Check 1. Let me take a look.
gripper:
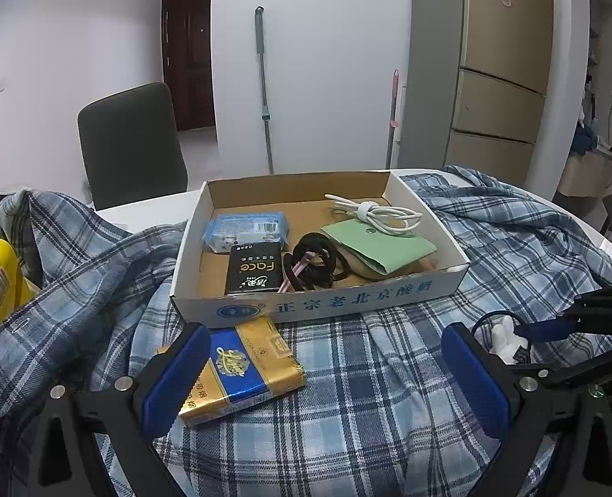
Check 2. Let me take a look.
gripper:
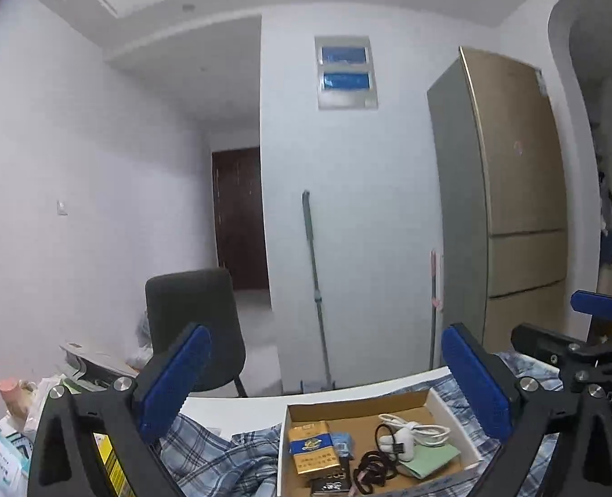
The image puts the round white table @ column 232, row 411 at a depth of 43.9 centimetres.
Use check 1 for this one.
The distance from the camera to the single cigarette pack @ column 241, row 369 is 16.0 centimetres.
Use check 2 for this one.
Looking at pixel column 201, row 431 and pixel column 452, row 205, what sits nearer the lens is pixel column 201, row 431.
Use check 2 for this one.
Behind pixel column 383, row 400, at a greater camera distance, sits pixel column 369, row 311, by 106.8 centimetres.
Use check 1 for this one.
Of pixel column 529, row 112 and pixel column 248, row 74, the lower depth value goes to pixel column 529, row 112.
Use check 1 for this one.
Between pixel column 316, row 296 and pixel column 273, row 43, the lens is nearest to pixel column 316, row 296.
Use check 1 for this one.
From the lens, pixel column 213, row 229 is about 27.1 centimetres away.
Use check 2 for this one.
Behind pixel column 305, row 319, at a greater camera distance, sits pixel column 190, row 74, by 54.6 centimetres.
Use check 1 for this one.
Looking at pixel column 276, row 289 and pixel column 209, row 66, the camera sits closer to pixel column 276, row 289.
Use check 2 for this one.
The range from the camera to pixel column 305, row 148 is 138.5 centimetres.
